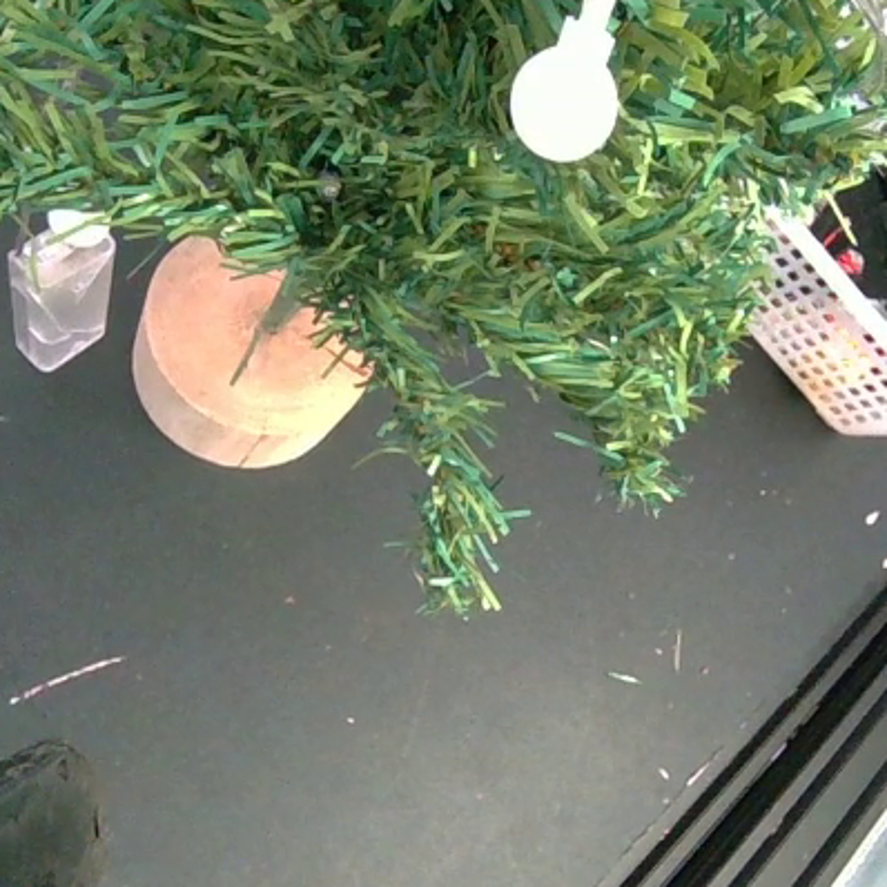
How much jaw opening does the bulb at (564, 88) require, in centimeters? Around 1.5 cm.
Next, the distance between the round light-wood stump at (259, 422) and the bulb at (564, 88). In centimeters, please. Around 25.0 cm.
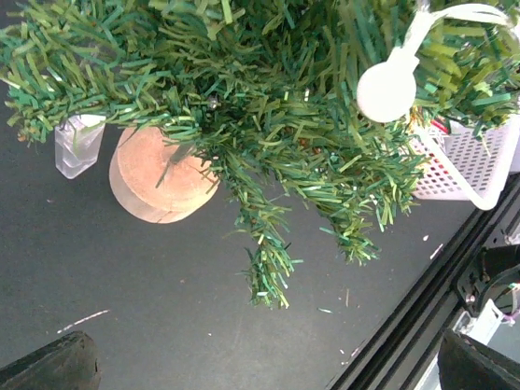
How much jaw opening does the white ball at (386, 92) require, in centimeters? Around 1.6 cm.
